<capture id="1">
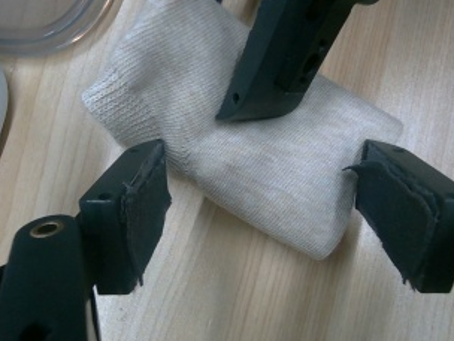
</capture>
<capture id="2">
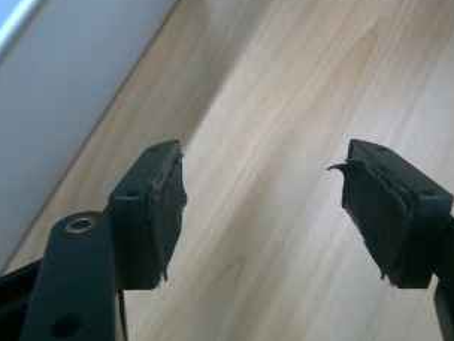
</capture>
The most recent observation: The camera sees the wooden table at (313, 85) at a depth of 16.9 centimeters.
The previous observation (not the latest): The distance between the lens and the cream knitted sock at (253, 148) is 8.9 centimeters.
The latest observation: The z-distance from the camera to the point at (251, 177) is 16.1 centimeters.
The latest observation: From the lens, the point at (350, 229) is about 15.5 centimeters away.
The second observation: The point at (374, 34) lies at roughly 17.5 centimeters from the camera.
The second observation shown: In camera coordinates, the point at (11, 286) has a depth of 6.7 centimeters.
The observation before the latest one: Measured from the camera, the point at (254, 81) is 8.8 centimeters away.
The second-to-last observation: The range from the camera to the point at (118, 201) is 6.7 centimeters.
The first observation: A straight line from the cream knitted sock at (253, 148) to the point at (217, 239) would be 4.4 centimeters long.
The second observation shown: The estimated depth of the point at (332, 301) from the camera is 14.9 centimeters.
